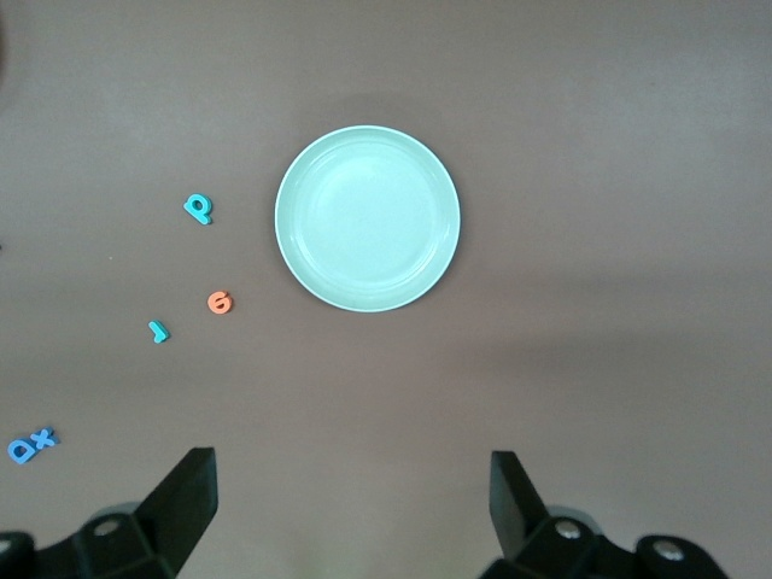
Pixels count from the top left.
Prompt: How far am I from the blue plate located at (368, 216), measured at the fingertips?
Response: Roughly 38.3 cm

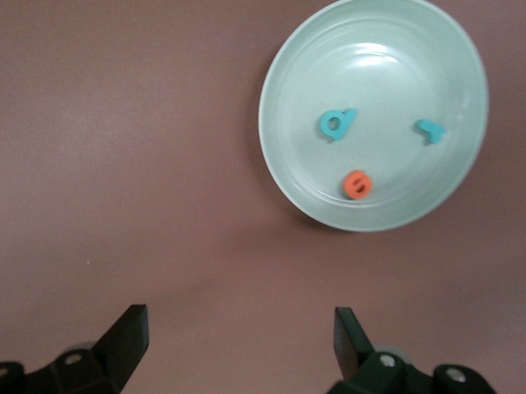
Prompt: How far am I from the green plate located at (395, 61), measured at the fingertips?
Response: Roughly 25.0 cm

